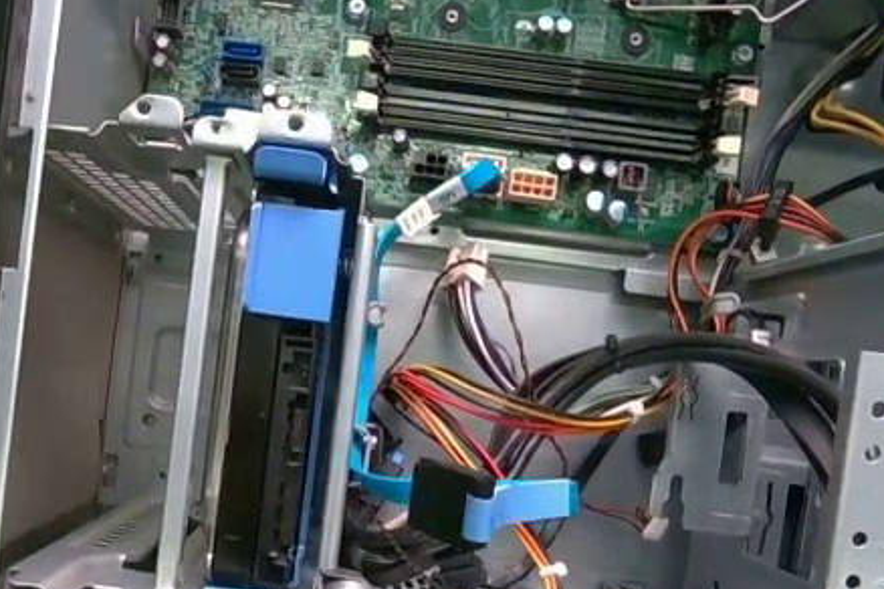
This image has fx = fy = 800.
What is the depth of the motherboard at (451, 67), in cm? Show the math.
Real span ≈ 23.7 cm
Edges: (150, 58), (751, 77)
Span in the image = √((751 - 150)² + (77 - 58)²) = 601 px
Depth = focal length × real span / span in the image = 800 × 23.7 / 601 = 31.5 cm
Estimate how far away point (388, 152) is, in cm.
32.5
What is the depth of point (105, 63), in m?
0.28
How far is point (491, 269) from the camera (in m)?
0.33
